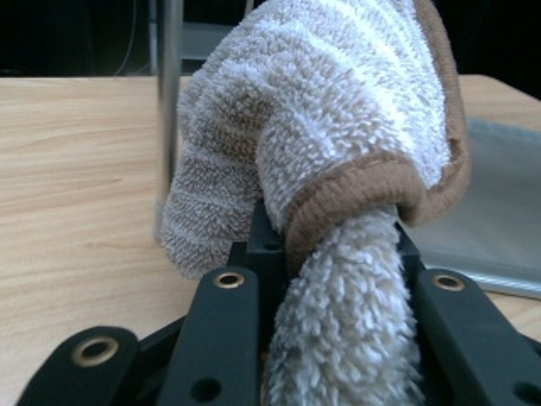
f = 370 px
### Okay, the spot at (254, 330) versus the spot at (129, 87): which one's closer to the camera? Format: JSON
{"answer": "spot at (254, 330)"}

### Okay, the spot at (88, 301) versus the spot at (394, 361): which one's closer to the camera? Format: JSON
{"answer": "spot at (394, 361)"}

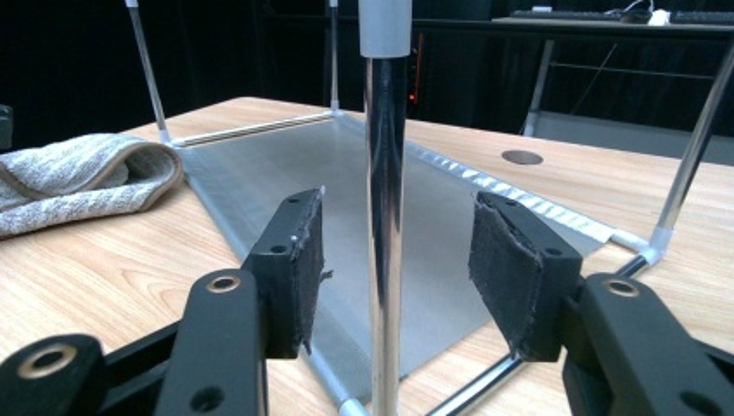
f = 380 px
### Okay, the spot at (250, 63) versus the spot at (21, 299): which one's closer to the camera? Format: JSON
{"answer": "spot at (21, 299)"}

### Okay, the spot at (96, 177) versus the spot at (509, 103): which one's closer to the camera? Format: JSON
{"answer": "spot at (96, 177)"}

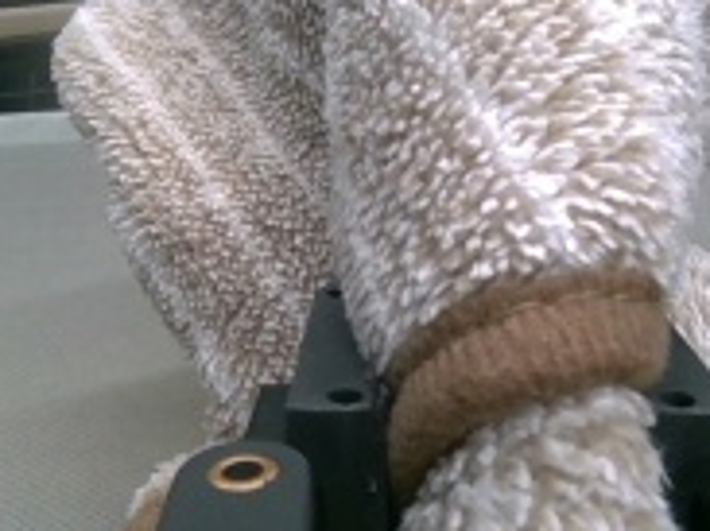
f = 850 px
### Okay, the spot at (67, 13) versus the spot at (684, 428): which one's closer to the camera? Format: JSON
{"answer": "spot at (684, 428)"}

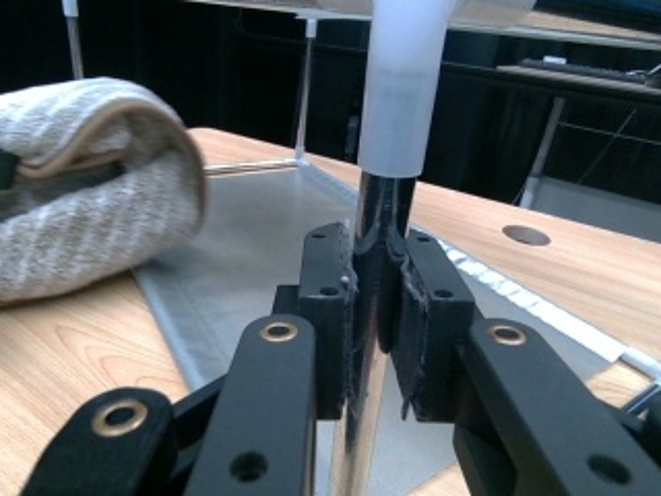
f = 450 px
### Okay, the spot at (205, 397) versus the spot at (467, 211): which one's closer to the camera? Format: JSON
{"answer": "spot at (205, 397)"}

